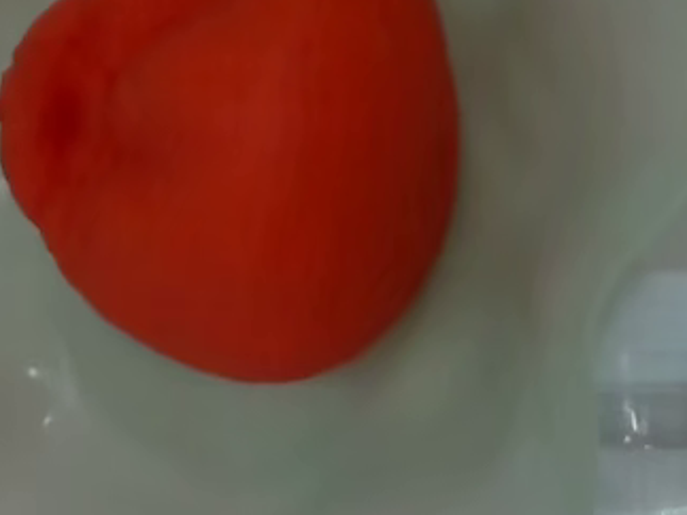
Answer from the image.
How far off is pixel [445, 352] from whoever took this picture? 0.250m
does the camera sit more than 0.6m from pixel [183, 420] no
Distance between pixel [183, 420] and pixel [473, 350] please 0.067m
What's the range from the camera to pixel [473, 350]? 0.248m
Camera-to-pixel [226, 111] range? 0.199m
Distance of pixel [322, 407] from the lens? 0.261m
